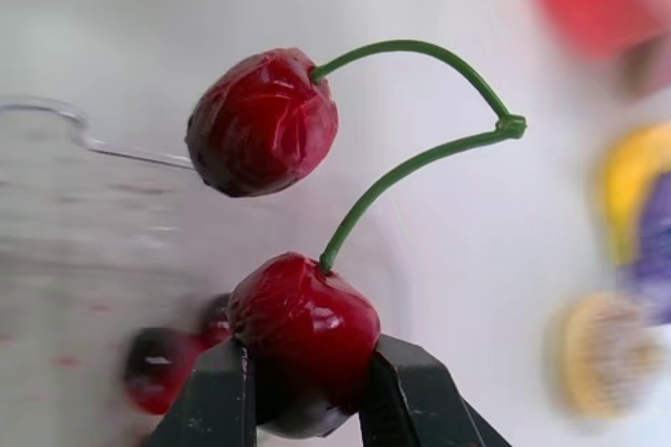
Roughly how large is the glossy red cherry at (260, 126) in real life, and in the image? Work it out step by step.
True span ≈ 2.8 cm
Edges: (196, 167), (327, 84)
Span in pixels = √((327 - 196)² + (167 - 84)²) = 155 px
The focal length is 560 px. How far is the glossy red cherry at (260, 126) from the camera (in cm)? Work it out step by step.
Distance from the camera = focal length · true span / span in pixels = 560 · 2.8 / 155 = 10.1 cm
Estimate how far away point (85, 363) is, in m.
0.20
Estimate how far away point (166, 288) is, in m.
0.21
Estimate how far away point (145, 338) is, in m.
0.20
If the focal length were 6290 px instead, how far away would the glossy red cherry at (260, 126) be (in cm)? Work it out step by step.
Distance from the camera = focal length · true span / span in pixels = 6290 · 2.8 / 155 = 113.6 cm
